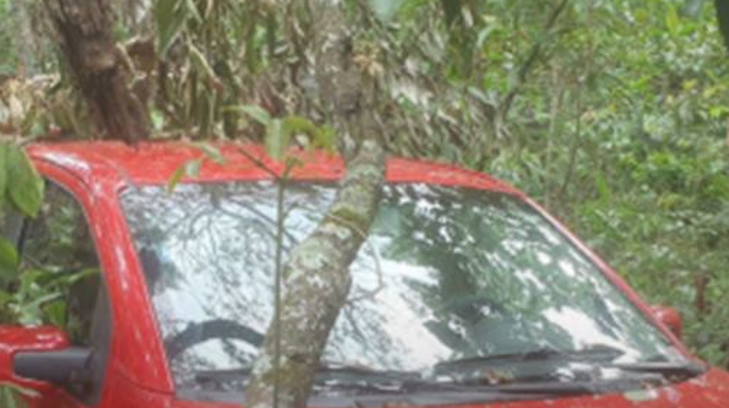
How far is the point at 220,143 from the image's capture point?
14.7 ft

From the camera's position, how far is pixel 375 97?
654cm

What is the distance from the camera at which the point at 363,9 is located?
6676 millimetres

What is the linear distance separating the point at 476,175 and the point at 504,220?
31 centimetres

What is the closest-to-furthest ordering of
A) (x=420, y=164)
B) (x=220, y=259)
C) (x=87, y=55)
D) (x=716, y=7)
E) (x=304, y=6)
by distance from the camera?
1. (x=716, y=7)
2. (x=220, y=259)
3. (x=420, y=164)
4. (x=87, y=55)
5. (x=304, y=6)

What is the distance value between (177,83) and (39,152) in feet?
6.24

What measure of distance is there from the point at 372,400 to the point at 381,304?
42 cm

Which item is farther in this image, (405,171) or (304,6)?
(304,6)

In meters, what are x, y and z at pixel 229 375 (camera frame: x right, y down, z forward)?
(-0.32, 0.40, 3.50)

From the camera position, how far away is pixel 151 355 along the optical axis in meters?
3.51

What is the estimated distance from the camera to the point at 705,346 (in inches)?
268

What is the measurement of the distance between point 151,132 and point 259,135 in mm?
518

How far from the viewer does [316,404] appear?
11.1ft

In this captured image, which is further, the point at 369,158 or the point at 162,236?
the point at 162,236

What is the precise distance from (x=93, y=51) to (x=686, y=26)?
126 inches

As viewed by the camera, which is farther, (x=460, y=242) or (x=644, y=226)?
(x=644, y=226)

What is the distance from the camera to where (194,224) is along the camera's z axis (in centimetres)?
398

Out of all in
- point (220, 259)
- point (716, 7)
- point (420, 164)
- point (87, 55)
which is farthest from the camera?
point (87, 55)

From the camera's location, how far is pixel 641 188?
8413 mm

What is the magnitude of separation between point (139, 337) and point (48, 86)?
10.6 feet

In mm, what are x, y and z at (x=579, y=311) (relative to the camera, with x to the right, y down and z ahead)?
(606, 304, 4165)

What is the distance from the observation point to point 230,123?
6829mm

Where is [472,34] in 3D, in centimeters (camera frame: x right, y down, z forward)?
(39, -62, 545)
